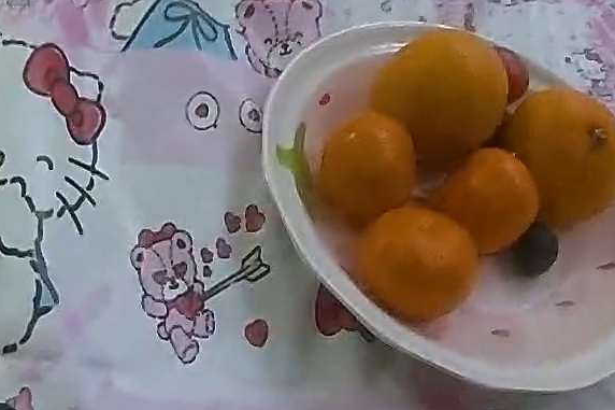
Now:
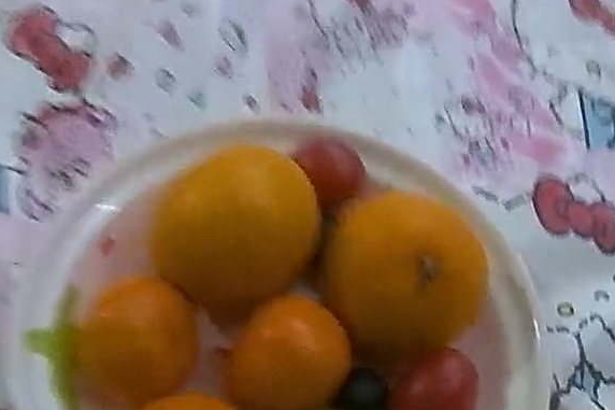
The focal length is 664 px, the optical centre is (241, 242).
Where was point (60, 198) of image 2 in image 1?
[276, 59]
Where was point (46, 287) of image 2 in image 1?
[283, 118]
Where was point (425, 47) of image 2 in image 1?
[552, 7]
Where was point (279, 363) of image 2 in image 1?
[495, 191]
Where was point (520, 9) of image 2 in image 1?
out of view
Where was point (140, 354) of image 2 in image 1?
[385, 169]
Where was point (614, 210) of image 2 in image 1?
out of view
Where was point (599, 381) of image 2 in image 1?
out of view
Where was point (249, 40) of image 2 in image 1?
out of view
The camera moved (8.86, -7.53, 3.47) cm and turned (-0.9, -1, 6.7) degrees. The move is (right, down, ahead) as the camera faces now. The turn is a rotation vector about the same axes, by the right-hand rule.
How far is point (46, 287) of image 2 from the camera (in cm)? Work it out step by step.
In image 1: (283, 118)
Lens distortion: too large to triangulate
Depth ≈ 23.7 cm
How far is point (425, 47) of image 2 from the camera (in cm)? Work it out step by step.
In image 1: (552, 7)
Lens distortion: too large to triangulate
Depth ≈ 32.8 cm
